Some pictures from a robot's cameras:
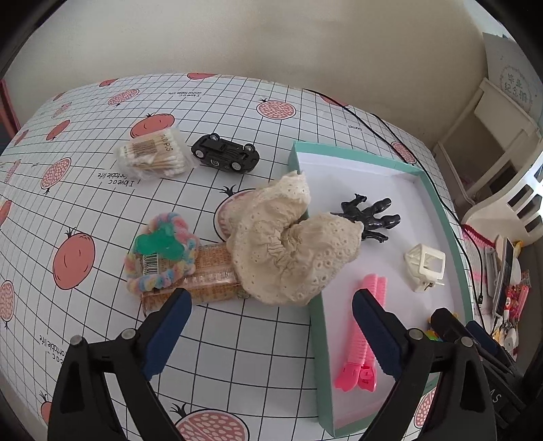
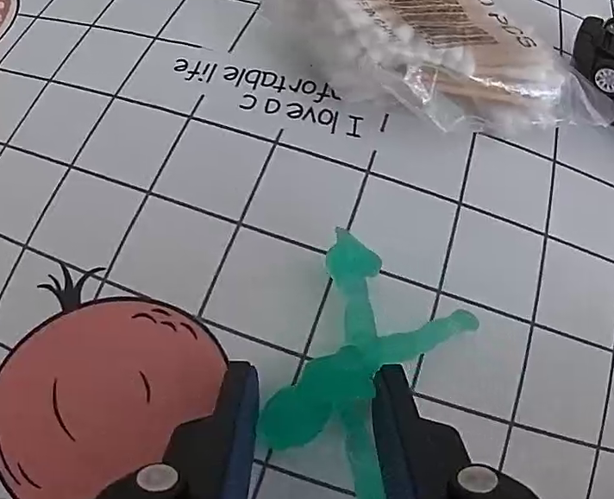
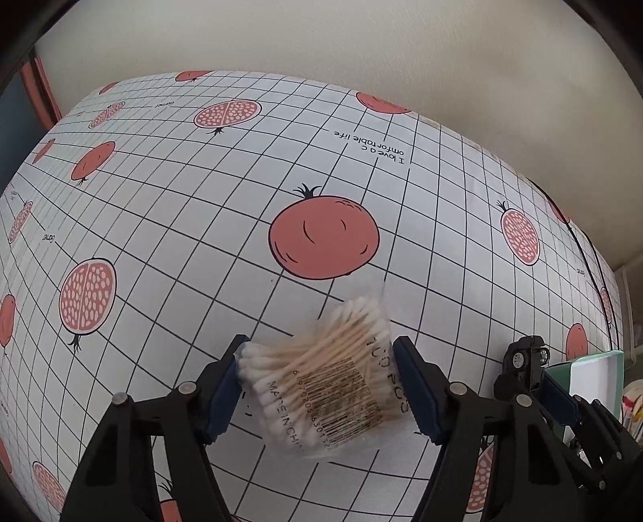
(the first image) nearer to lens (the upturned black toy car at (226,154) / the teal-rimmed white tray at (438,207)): The upturned black toy car.
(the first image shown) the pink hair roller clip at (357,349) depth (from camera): 5.4 in.
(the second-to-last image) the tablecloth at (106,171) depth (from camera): 6.0 in.
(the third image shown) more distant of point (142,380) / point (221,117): Point (221,117).
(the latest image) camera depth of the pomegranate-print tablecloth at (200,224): 5.8 in.
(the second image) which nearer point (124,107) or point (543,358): Point (543,358).
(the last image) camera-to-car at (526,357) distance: 4.2 in.
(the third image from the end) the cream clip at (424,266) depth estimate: 7.4 in.
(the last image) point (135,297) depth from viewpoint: 4.9 in.
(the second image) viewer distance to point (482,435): 5.0 in.
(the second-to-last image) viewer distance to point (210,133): 6.3 in.
